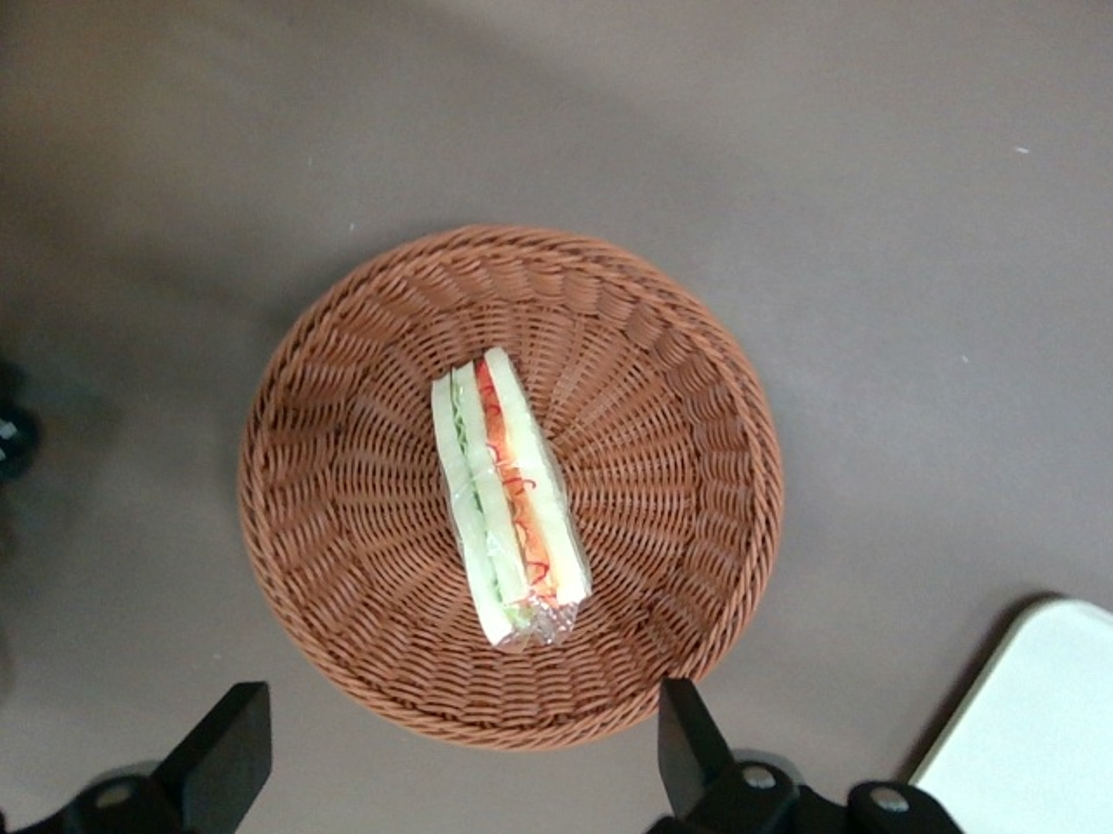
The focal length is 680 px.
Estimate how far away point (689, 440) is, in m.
0.40
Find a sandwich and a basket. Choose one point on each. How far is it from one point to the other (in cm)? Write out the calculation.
Sandwich: pixel (508, 504), depth ≈ 31.5 cm
Basket: pixel (350, 504), depth ≈ 40.4 cm
Offset in the image plane ≈ 10.3 cm
Depth offset = 40.4 − 31.5 = 8.9 cm
Total distance = √(offset in the image plane² + depth offset²) = √(10.3² + 8.9²) = 13.6 cm
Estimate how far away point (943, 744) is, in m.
0.44
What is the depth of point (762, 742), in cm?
44.9
